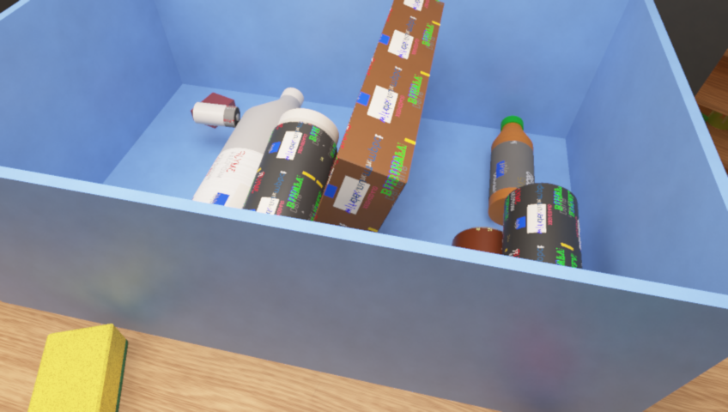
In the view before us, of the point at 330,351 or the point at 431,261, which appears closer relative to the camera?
the point at 431,261

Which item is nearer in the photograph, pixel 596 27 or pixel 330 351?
pixel 330 351

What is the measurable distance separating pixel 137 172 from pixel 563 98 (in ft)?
1.850

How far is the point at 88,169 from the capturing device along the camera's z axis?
21.73 inches

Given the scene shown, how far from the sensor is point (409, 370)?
1.259 feet

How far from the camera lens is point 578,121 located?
0.601 metres

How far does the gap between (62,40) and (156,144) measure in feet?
0.571

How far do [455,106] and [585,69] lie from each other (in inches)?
6.62

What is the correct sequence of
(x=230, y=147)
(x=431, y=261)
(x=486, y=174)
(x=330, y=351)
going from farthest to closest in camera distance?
1. (x=486, y=174)
2. (x=230, y=147)
3. (x=330, y=351)
4. (x=431, y=261)

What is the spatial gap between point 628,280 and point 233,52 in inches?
23.10

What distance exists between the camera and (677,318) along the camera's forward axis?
250mm

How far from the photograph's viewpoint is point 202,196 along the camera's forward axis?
0.455 meters

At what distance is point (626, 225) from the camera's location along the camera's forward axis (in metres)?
0.410

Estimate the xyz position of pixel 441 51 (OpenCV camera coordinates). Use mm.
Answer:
(100, -198, 587)

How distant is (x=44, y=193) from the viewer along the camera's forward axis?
292 millimetres

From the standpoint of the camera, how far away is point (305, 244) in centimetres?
27.2

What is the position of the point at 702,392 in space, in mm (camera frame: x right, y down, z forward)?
(314, 173, 423)

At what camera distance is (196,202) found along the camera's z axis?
27.6 cm

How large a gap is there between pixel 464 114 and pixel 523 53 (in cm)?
11.7

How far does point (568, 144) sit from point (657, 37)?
224mm

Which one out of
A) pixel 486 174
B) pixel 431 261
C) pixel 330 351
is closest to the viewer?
pixel 431 261

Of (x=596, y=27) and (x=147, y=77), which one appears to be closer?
(x=596, y=27)

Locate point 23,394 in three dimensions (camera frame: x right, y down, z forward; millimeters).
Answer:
(-309, 171, 415)
